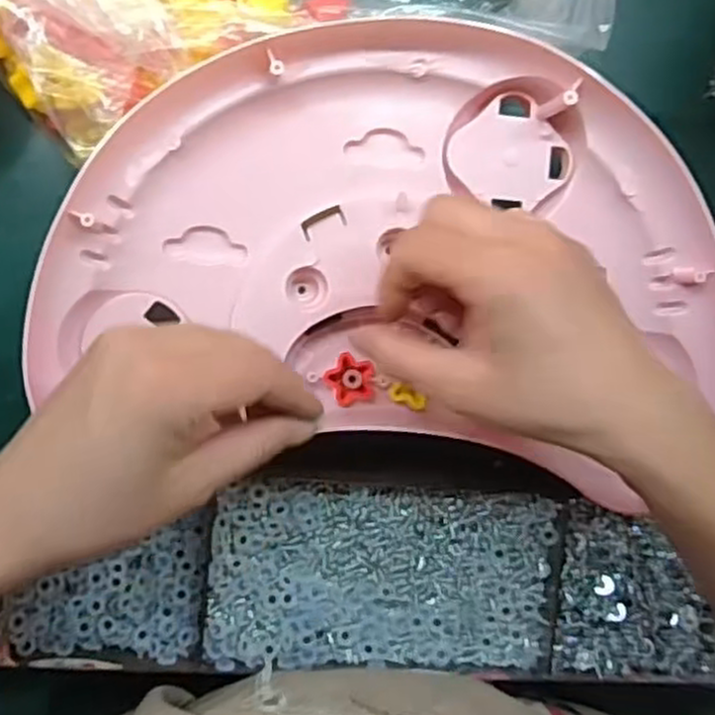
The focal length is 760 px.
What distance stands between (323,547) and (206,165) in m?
0.203

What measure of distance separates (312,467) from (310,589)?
64 millimetres

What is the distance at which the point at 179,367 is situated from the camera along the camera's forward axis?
25.4 centimetres

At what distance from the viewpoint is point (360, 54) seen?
368 millimetres

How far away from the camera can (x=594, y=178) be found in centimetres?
40.2

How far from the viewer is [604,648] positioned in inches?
16.70

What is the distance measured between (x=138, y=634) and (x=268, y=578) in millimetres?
71

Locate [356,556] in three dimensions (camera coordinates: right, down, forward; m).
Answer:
(-0.001, 0.103, 0.400)

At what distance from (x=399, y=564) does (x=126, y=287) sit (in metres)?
0.201

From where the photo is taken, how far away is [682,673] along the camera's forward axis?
43.4 cm

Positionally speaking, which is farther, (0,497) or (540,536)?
(540,536)

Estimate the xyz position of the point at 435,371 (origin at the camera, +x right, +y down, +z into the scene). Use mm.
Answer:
(32, 5, 320)

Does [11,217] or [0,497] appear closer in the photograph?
[0,497]

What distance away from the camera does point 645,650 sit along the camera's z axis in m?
0.433

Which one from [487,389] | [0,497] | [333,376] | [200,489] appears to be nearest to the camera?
[0,497]

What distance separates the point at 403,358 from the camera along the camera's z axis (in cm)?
32.6

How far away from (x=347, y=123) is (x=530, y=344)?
15.6cm

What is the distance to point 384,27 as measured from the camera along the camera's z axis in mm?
364

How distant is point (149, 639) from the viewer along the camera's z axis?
1.244ft

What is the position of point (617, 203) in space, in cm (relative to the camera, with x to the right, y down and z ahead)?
(13.4, -8.0, 40.4)

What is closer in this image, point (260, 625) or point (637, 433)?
point (637, 433)

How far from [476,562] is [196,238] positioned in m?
0.224

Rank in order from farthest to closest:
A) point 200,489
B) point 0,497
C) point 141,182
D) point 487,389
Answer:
point 141,182, point 487,389, point 200,489, point 0,497
